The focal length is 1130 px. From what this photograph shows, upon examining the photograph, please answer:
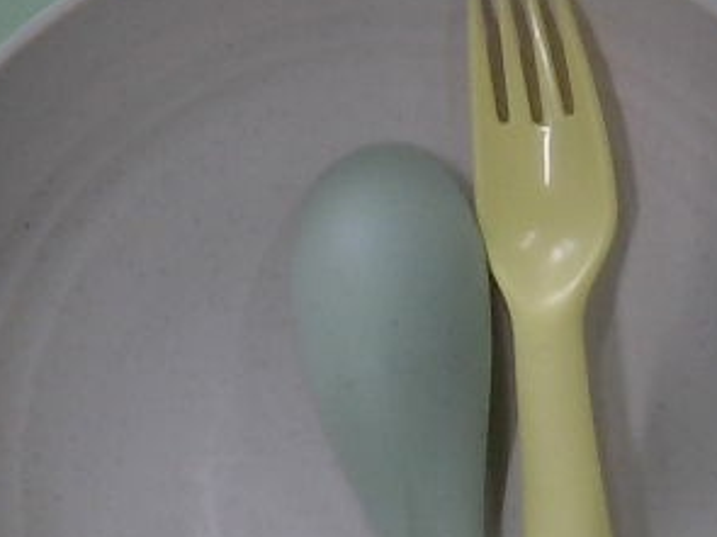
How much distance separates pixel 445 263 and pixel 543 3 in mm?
48

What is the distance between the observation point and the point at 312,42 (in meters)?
0.204

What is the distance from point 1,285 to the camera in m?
0.215

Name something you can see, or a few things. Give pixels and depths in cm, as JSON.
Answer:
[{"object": "small yellow plastic fork", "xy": [550, 387], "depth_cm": 19.3}, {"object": "pale grey-green plastic spoon", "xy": [392, 309], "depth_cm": 19.4}]

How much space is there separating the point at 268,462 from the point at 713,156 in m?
0.098

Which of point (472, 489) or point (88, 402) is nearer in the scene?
point (472, 489)

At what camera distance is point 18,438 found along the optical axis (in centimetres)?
21.9

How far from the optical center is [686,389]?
0.193m

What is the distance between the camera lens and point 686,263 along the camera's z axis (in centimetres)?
19.2

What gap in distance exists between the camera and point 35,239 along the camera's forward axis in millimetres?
215

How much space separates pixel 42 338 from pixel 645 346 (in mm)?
110

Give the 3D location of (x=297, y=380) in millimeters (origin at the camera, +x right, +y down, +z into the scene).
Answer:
(-11, 21, 212)

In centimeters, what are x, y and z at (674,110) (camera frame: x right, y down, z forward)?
(5.4, -2.7, 18.8)

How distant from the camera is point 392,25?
20.0cm

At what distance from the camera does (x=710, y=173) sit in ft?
0.619

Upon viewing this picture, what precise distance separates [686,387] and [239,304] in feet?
0.272

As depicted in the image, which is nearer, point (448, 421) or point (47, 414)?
point (448, 421)
